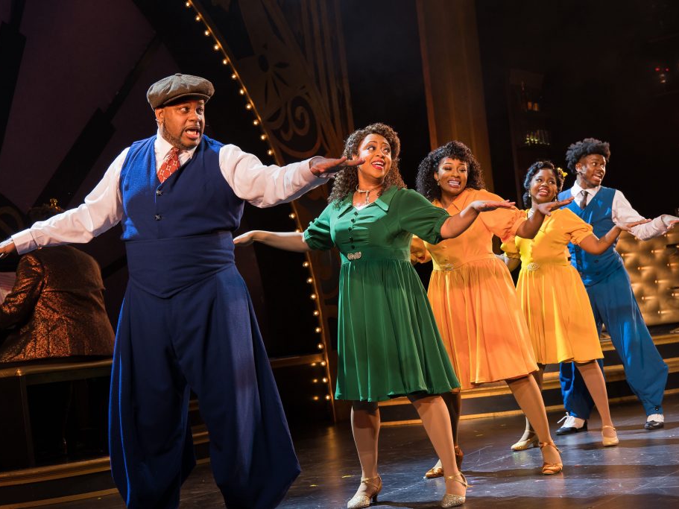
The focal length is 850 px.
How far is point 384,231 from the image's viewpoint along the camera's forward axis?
3317 millimetres

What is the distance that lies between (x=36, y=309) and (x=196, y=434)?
1.29 metres

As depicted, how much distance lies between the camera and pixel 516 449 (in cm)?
446

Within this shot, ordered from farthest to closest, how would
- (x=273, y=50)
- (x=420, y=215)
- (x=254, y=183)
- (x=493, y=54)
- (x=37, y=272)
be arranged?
(x=493, y=54) → (x=273, y=50) → (x=37, y=272) → (x=420, y=215) → (x=254, y=183)

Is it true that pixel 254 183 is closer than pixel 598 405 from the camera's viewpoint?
Yes

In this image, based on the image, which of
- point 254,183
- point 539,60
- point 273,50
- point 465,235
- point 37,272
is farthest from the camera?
point 539,60

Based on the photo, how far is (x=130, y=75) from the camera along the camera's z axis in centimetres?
735

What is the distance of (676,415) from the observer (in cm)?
523

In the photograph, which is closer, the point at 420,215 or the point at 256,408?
the point at 256,408

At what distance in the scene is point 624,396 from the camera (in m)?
6.34

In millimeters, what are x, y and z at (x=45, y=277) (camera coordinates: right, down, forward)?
(-1655, 130, 4767)

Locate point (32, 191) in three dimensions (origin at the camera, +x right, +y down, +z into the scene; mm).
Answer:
(-2486, -513, 6865)

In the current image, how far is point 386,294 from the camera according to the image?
3280mm

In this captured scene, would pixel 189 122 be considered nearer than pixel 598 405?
Yes

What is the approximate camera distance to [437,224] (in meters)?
3.22

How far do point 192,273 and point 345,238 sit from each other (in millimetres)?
855

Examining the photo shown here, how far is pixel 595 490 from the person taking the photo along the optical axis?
321cm

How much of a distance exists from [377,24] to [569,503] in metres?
4.93

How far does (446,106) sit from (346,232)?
12.9ft

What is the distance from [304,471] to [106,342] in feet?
4.72

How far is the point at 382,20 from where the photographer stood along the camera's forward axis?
7.06 meters

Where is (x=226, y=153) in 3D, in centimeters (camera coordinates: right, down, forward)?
(-37, -33, 279)

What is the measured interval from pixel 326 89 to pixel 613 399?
3.23 m
